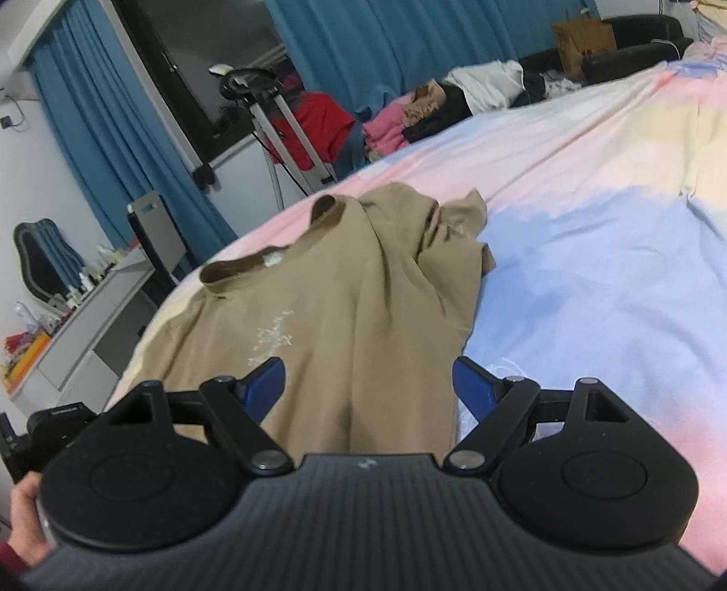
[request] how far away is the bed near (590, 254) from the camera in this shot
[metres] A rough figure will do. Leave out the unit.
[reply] 0.23
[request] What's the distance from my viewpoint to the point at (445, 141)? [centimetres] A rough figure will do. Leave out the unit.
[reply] 50
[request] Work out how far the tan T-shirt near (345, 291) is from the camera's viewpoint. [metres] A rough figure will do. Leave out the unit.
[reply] 0.31
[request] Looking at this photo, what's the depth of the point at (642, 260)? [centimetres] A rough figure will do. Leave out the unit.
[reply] 20
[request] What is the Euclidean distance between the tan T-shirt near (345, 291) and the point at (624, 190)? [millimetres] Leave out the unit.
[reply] 300
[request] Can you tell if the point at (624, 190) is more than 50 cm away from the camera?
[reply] no
